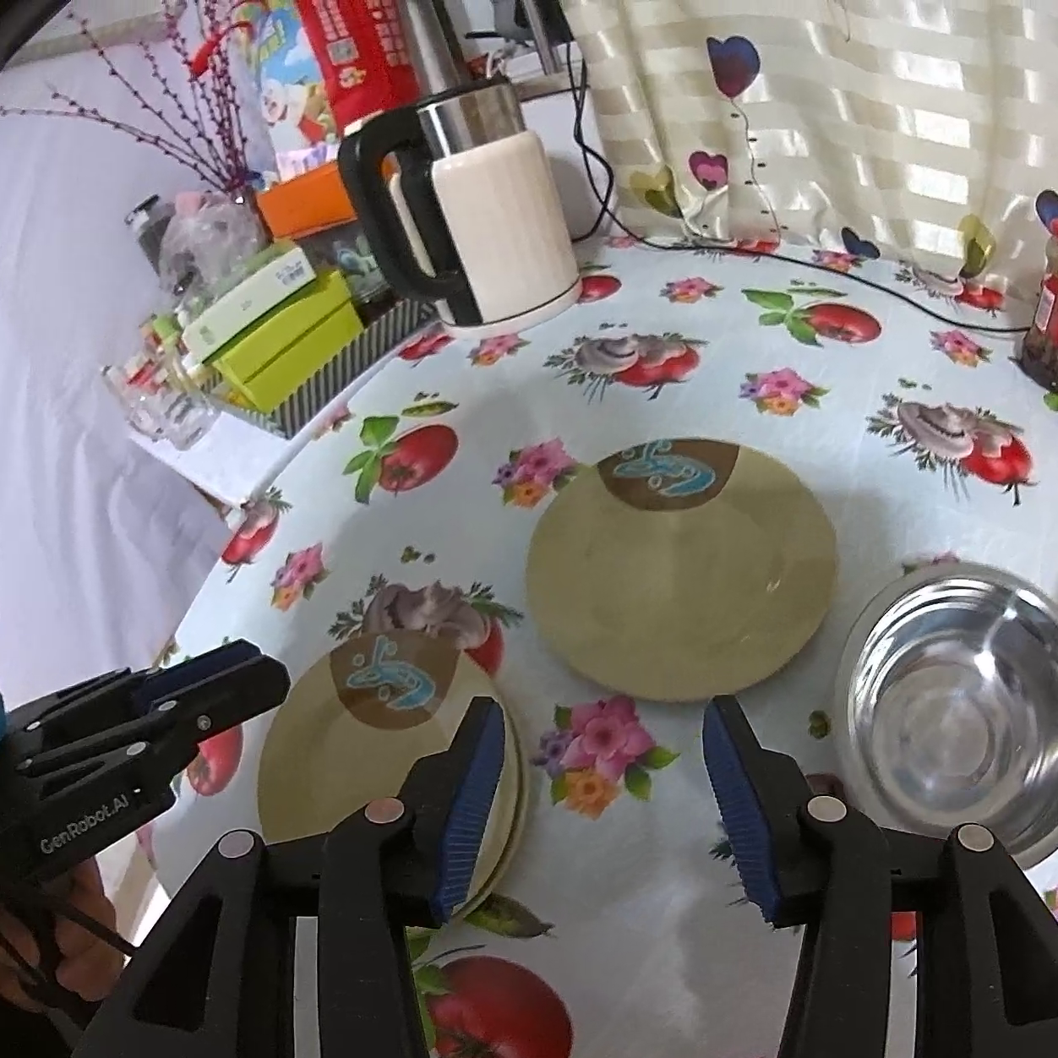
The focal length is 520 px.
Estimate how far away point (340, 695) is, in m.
0.240
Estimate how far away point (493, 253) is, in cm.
36.9
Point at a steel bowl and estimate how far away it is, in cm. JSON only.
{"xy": [973, 701], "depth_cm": 18.4}
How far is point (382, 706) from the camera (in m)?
0.234
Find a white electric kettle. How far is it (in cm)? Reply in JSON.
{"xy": [499, 220], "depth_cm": 34.8}
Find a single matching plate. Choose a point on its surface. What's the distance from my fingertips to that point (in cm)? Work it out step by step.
Where the fingertips would meet: pixel (602, 717), depth ≈ 12.9 cm
Single matching plate: pixel (684, 575), depth ≈ 24.7 cm
Ahead = object depth - fingertip depth = 24.7 - 12.9 = 11.8 cm
Right of the fingertips ≈ 4.0 cm
Down from the fingertips ≈ -3.6 cm
Distance = √(ahead² + right² + down²) = √(11.8² + 4.0² + (-3.6)²) = 13.0 cm
